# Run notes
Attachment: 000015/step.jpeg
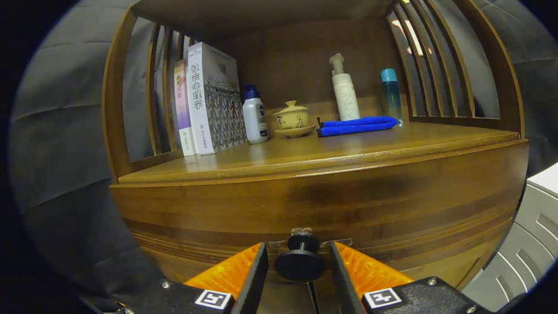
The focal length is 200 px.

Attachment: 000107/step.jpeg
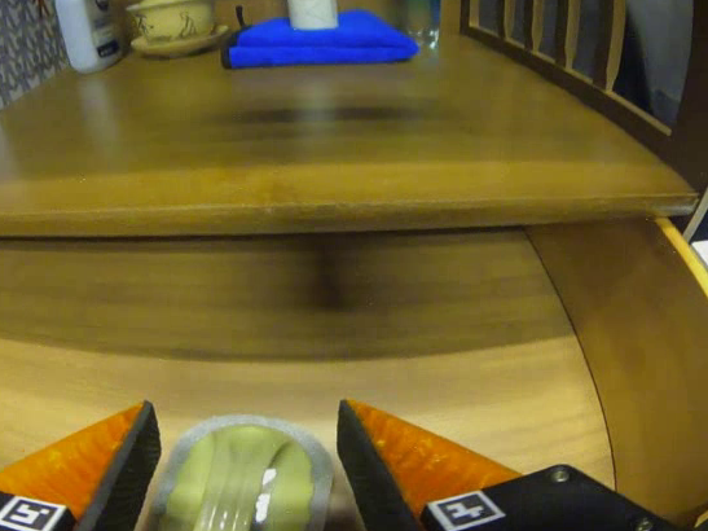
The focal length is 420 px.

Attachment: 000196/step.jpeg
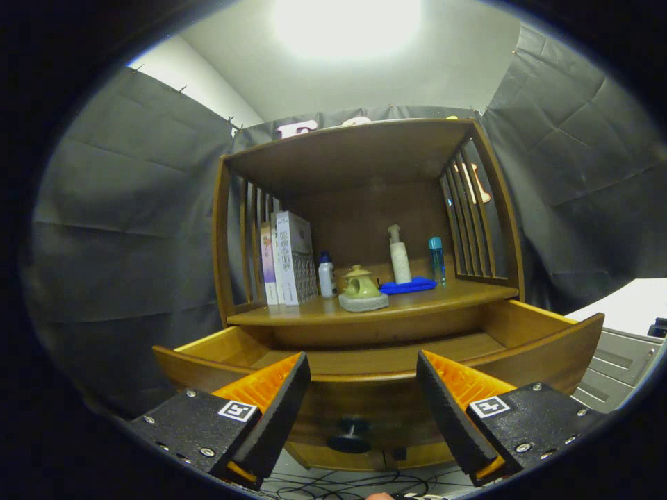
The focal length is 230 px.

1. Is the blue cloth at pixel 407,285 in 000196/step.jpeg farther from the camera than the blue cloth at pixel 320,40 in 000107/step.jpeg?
Yes.
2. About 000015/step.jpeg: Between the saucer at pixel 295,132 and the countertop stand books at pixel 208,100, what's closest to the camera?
The countertop stand books.
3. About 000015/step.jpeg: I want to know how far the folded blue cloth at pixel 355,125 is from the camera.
31.7 centimetres.
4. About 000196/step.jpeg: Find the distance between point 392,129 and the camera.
38.8 centimetres.
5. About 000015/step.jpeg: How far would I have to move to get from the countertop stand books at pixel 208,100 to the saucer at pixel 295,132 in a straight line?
18.0 centimetres.
